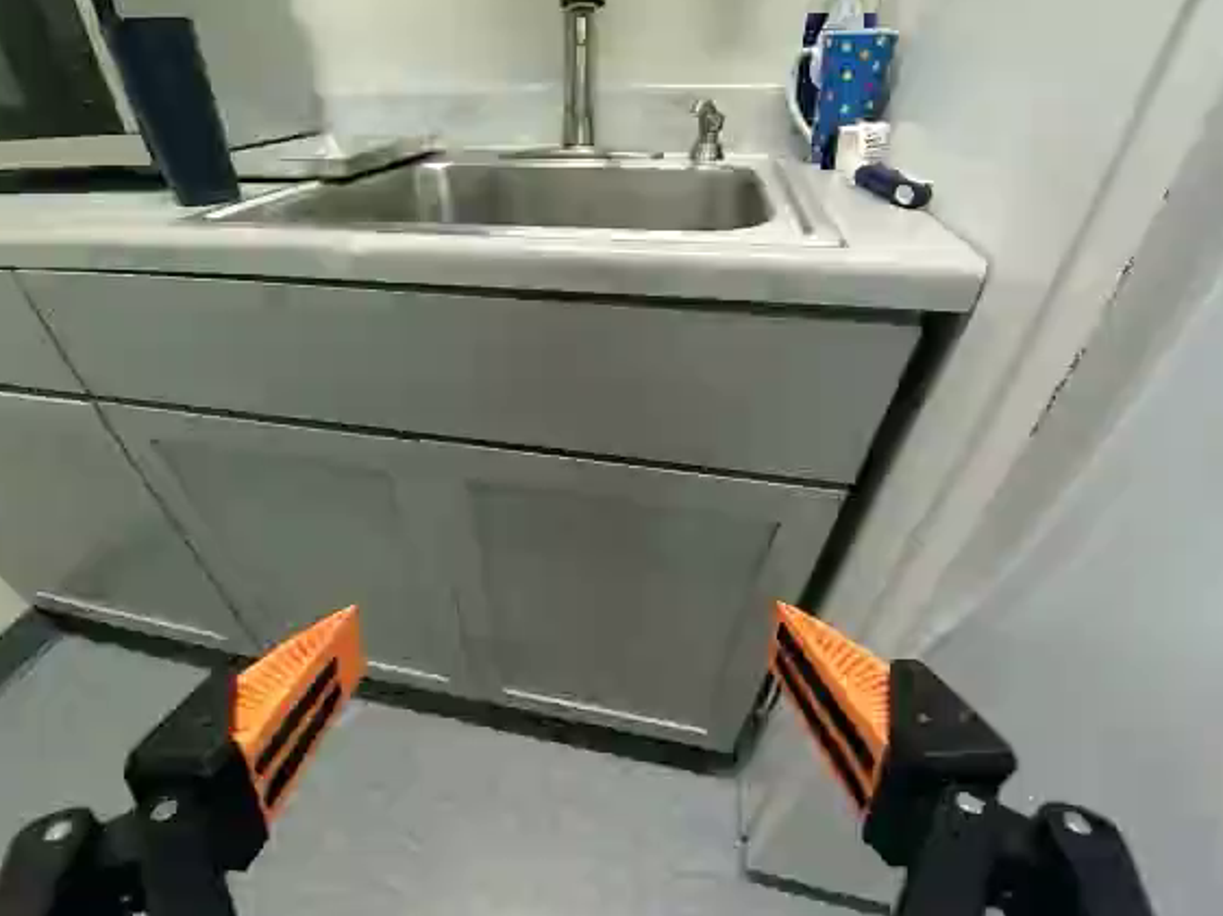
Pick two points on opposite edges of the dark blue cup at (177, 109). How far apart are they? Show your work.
True size ≈ 8.3 cm
Edge pixels: (138, 122), (215, 98)
Size in pixels = sqrt((215 - 138)^2 + (122 - 98)^2) = 81 px
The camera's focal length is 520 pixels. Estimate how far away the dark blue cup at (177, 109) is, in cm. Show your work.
Distance = focal length * true size / size in pixels = 520 * 8.3 / 81 = 53.3 cm
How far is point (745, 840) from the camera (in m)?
0.815
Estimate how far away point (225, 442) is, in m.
0.677
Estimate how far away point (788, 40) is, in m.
0.765
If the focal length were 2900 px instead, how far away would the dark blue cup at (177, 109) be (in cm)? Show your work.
Distance = focal length * true size / size in pixels = 2900 * 8.3 / 81 = 297.2 cm
